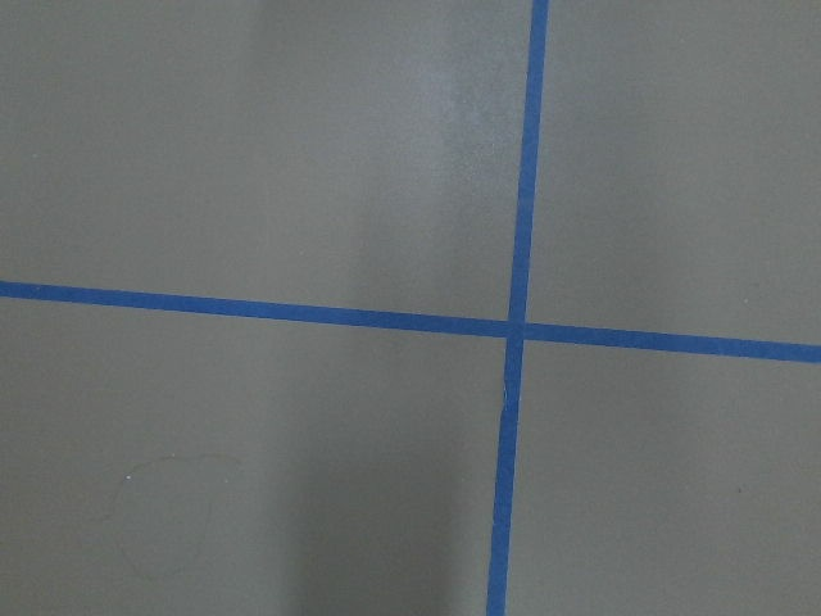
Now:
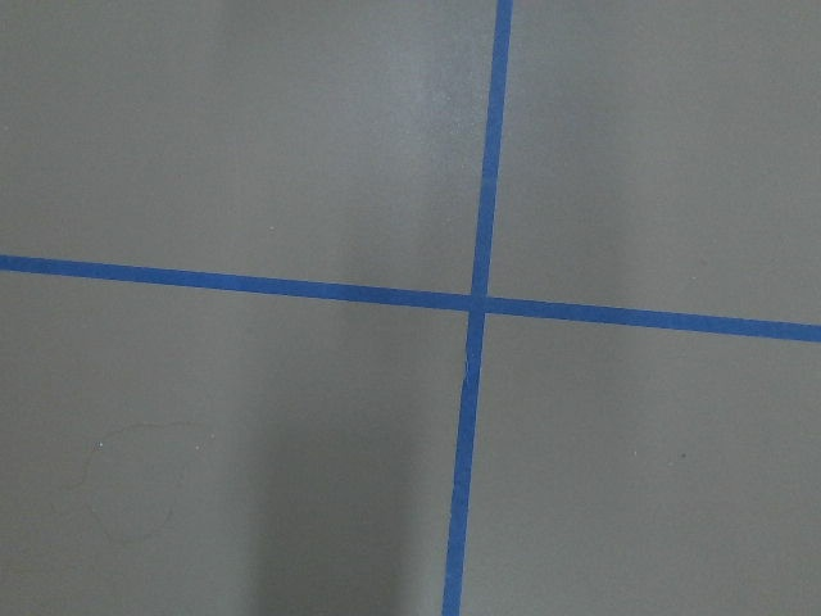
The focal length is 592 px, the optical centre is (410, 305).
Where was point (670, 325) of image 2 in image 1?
[721, 351]
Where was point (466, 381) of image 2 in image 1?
[505, 412]
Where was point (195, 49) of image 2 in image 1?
[223, 73]
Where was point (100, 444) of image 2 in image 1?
[127, 478]
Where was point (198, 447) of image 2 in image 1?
[226, 480]
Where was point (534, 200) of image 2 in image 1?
[573, 222]
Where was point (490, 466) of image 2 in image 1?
[532, 502]
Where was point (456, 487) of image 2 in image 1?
[495, 524]
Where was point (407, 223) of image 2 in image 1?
[440, 247]
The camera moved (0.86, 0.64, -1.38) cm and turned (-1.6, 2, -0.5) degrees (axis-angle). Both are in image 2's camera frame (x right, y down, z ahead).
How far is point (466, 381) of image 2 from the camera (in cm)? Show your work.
In image 1: (505, 412)
Lens distortion: small
With the camera's turn undone = (505, 412) rotated by (1.6, -2, 0.5) degrees = (483, 395)
Shift in x = 483 − 466 = 17 px
Pixels from centre = 483 − 410 = 73 px
Depth = (focal length × move right − pixels from centre × move ahead) / shift = (592 × 0.86 − 73 × (-1.38)) / 17 = (509.12 − (-100.74)) / 17 = 609.86 / 17 = 35.9 cm
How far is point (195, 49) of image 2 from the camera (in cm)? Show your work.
In image 1: (223, 73)
Lens distortion: small
With the camera's turn undone = (223, 73) rotated by (1.6, -2, 0.5) degrees = (200, 49)
Shift in x = 200 − 195 = 5 px, too small to triangulate
Estimated depth ≈ 40.0 cm
